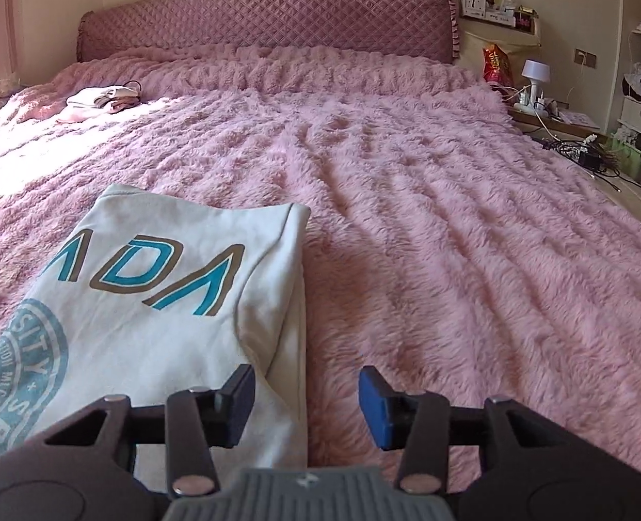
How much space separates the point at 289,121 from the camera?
898 millimetres

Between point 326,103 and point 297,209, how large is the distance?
91.2 centimetres

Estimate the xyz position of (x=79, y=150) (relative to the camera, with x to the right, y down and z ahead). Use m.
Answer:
(-0.549, -0.263, 0.735)

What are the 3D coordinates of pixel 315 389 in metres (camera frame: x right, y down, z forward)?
(-0.003, 0.077, 0.223)

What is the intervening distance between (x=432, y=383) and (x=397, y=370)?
2.4cm

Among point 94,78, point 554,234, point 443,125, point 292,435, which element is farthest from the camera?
point 94,78

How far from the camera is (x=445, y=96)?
115.4 centimetres

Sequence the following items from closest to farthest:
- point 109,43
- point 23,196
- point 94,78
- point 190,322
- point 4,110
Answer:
point 190,322, point 23,196, point 4,110, point 94,78, point 109,43

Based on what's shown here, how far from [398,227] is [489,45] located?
1.619m

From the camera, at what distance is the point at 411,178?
0.522m

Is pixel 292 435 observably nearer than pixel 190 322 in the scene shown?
Yes

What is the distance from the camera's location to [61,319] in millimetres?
250

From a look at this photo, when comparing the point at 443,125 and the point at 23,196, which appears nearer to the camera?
the point at 23,196

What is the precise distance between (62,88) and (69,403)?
5.620ft

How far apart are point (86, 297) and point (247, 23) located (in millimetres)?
1813

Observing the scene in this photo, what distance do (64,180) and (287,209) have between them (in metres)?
0.486

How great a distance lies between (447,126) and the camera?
2.858 feet

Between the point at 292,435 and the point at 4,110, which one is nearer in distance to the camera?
the point at 292,435

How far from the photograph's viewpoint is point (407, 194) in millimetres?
477

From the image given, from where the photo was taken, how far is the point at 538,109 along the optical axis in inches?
44.90

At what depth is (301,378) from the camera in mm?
224

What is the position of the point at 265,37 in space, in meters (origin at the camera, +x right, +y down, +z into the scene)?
(-0.255, -1.086, 1.635)

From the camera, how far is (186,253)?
32.0 cm
